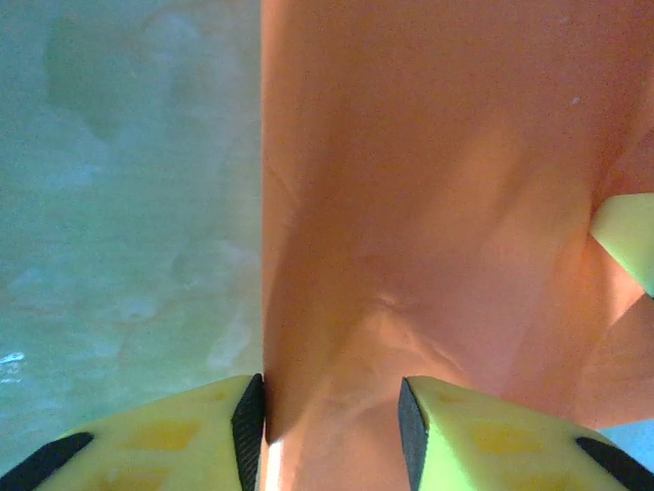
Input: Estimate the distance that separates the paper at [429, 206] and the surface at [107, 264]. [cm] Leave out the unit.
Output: 8.3
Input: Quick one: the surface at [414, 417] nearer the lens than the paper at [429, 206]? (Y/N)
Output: Y
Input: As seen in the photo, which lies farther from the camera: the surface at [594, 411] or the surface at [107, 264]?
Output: surface at [594, 411]
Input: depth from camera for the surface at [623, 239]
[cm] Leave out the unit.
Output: 13.4
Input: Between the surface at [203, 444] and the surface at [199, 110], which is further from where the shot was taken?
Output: surface at [199, 110]
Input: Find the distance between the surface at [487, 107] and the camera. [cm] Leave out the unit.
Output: 11.4
